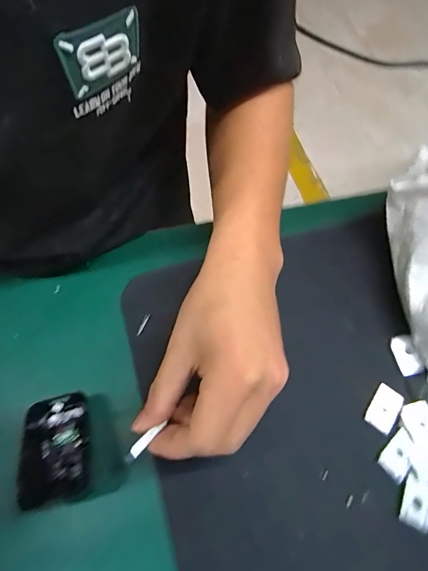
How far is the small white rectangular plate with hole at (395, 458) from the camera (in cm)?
25.3
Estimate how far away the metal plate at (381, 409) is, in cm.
26.7
